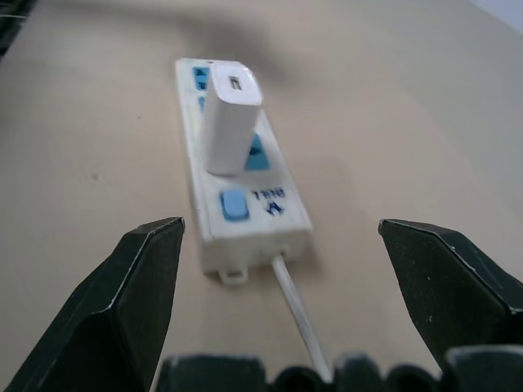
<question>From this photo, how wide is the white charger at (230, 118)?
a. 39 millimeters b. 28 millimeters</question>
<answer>b.</answer>
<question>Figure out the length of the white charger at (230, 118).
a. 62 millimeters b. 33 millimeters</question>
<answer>a.</answer>
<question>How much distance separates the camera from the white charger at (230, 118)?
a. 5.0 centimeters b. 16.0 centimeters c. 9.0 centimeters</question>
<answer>b.</answer>
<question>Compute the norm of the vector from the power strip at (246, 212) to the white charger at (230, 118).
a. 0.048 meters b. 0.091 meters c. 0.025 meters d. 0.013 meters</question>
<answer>a.</answer>
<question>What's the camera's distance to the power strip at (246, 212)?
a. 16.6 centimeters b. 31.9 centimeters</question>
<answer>a.</answer>
